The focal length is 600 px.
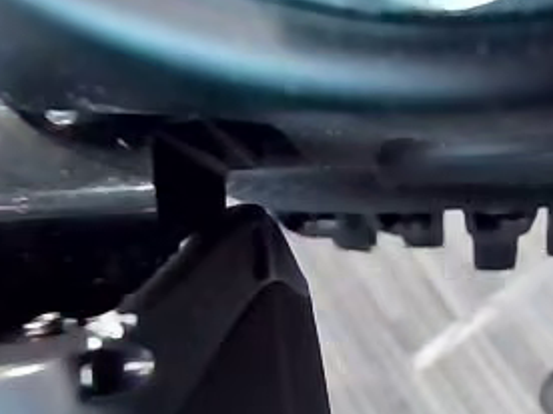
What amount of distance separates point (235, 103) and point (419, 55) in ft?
0.055

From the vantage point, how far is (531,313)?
21.88 inches

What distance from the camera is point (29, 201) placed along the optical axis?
0.064 metres

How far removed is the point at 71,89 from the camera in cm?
5.9

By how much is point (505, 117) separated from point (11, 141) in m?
0.047

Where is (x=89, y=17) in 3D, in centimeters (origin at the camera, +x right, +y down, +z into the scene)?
(-1.5, -1.5, 5.5)

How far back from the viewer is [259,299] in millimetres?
64

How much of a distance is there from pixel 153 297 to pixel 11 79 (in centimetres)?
2.4

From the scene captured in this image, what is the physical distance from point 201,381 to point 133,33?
0.097 feet

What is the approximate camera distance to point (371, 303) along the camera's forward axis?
648 mm

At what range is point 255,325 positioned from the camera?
63mm

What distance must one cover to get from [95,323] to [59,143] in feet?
0.070

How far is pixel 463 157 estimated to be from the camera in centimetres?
6.7

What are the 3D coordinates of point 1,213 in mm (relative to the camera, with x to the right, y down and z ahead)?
(-26, 1, 65)

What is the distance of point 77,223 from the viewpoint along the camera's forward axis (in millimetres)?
63

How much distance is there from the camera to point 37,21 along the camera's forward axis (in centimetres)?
5.6

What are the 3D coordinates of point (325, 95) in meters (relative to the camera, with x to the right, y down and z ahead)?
(0.005, -0.010, 0.055)
